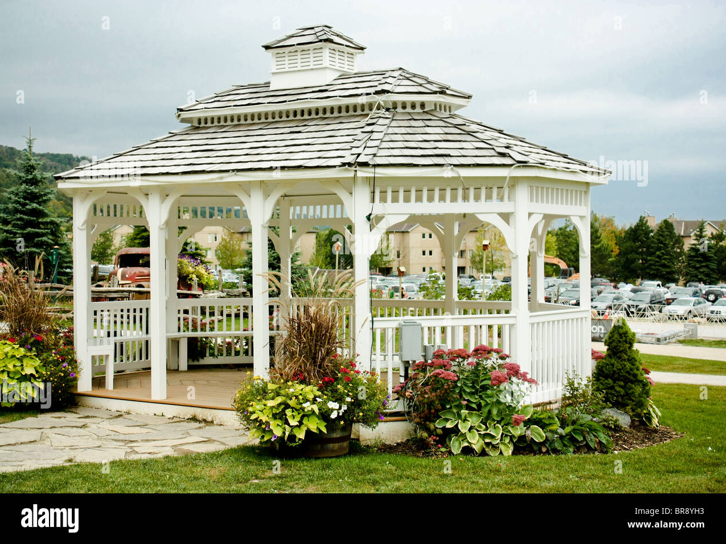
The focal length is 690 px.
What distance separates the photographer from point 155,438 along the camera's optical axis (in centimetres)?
807

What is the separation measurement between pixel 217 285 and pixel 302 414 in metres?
31.0

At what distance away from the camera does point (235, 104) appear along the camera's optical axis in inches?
424

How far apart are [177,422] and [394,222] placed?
3848mm

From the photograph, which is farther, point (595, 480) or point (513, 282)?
point (513, 282)

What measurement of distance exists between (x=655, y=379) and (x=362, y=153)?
9831 mm

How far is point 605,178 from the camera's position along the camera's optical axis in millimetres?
9783

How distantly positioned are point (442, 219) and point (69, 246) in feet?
75.8

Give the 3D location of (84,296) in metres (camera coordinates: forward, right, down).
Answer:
(10.06, -4.06, 0.36)

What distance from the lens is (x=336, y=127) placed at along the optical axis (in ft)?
31.7

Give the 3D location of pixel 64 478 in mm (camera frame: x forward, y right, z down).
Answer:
(6323, -2743, 1899)

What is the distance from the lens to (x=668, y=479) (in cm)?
662

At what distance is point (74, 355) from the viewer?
1003 cm

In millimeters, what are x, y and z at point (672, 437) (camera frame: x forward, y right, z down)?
(8775, 3935, 2105)

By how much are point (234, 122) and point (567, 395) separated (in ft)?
21.3

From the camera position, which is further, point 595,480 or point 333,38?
point 333,38

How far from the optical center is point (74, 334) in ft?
33.1

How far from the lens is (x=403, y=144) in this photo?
28.3 feet

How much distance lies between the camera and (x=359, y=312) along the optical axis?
8.14m
